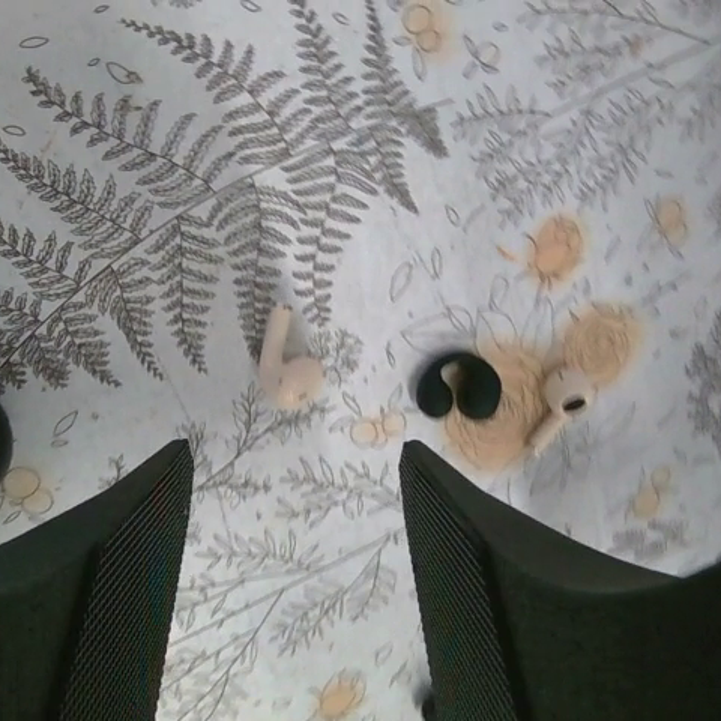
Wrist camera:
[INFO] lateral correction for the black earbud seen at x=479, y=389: right
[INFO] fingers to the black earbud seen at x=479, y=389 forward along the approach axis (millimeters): 45
